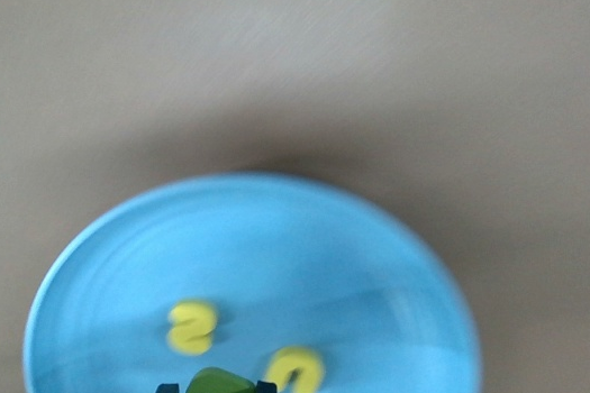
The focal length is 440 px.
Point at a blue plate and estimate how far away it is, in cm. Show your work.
Pixel: (300, 264)
Edges: (32, 306), (474, 335)
Span in the image = √((474 - 32)² + (335 - 306)²) = 443 px
Physical span ≈ 18.1 cm
Depth = focal length · physical span / span in the image = 440 · 18.1 / 443 = 18.0 cm
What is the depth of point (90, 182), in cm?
18.7
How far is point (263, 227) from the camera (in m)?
0.182
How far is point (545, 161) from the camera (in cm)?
17.3
